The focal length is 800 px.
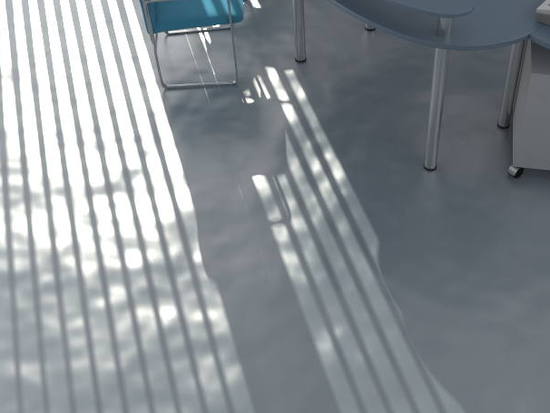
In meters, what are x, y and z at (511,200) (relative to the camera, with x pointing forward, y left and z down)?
(3.56, -1.06, -0.03)

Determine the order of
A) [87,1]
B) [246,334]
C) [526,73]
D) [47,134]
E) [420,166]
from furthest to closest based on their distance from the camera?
1. [87,1]
2. [47,134]
3. [420,166]
4. [526,73]
5. [246,334]

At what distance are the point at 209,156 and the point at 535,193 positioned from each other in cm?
153

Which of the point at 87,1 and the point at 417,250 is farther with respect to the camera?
the point at 87,1

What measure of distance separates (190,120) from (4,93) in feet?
3.33

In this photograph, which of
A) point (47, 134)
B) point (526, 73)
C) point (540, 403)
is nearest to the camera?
point (540, 403)

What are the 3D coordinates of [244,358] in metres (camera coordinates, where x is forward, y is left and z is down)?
(3.10, 0.11, 0.57)

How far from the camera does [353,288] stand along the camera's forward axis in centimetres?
328

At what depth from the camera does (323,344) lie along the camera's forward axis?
10.2 feet

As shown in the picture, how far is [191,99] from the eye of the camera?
4172 millimetres

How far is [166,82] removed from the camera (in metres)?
4.28

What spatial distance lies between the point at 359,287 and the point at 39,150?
1734 millimetres

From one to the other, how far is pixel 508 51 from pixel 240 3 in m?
1.49

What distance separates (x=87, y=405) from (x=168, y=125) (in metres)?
1.52

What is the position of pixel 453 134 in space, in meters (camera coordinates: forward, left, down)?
(3.87, -0.87, -0.35)

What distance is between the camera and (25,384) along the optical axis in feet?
10.1

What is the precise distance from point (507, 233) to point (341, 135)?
0.96 m

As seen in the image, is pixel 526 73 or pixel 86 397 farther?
pixel 526 73

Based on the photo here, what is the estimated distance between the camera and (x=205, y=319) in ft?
10.6

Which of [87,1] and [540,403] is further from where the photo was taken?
[87,1]

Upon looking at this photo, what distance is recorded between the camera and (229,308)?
128 inches

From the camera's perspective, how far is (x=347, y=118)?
4.00 m

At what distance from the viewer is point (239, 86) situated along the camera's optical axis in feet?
13.9
